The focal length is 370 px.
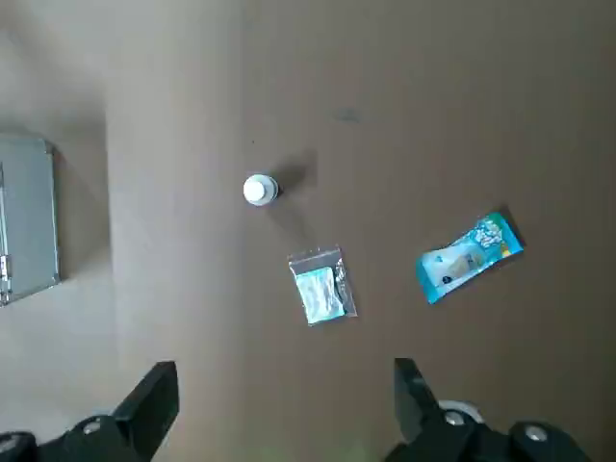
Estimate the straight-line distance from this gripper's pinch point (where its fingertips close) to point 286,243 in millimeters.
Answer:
479

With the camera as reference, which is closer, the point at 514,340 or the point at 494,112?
the point at 494,112

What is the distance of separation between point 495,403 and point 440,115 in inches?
20.13

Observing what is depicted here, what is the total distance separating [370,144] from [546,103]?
0.284m

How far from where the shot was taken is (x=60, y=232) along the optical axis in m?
0.644

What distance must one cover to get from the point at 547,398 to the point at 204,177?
711 millimetres

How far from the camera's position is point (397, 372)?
13.1cm

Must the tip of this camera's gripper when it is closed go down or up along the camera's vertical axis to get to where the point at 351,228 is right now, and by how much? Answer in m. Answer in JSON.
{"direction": "up", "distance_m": 0.061}

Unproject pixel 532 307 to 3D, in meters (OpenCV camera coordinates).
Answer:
(0.382, 0.128, 0.632)

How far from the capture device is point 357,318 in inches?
25.43

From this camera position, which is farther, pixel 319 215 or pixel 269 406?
pixel 269 406

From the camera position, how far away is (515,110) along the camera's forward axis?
58.8cm

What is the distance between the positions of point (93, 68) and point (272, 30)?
11.78 inches

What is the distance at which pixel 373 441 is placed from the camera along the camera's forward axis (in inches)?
26.69

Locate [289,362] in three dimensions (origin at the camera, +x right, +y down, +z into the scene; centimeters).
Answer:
(-3.6, 23.1, 66.2)

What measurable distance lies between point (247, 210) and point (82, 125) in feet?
1.016

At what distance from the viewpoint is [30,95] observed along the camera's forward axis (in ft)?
2.009

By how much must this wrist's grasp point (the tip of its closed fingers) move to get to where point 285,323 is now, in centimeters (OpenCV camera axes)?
(-3.3, 10.5, 49.7)

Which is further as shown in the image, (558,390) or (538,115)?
(558,390)

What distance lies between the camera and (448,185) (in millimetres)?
609

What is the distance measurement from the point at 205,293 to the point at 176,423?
0.852 feet

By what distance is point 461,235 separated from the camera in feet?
2.031

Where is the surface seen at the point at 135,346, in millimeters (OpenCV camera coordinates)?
(-314, 205, 669)

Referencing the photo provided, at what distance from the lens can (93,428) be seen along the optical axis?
9.5 cm

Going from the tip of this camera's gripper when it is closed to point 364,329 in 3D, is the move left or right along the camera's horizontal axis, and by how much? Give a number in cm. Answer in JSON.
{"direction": "right", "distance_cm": 10.4}
